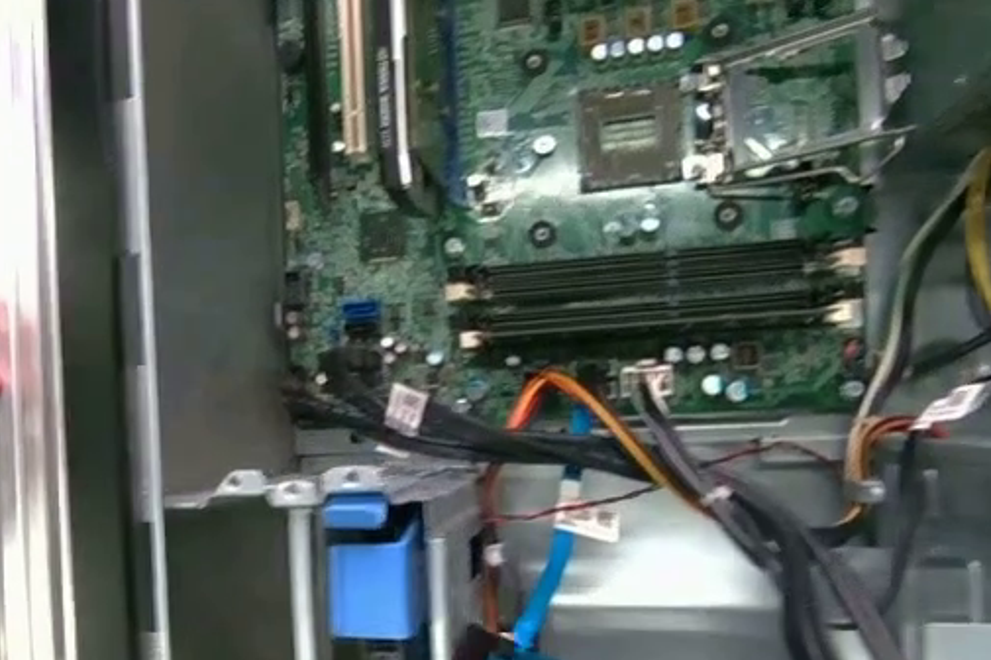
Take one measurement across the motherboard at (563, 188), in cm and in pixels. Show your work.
Physical size ≈ 24.9 cm
Edge pixels: (285, 188), (868, 188)
Apparent size = 868 - 285 = 583 px
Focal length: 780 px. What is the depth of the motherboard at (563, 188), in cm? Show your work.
Depth = focal length · physical size / apparent size = 780 · 24.9 / 583 = 33.3 cm
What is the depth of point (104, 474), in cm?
22.2
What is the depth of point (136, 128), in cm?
22.4
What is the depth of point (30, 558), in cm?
44.5
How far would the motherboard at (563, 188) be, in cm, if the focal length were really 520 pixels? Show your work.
Depth = focal length · physical size / apparent size = 520 · 24.9 / 583 = 22.2 cm
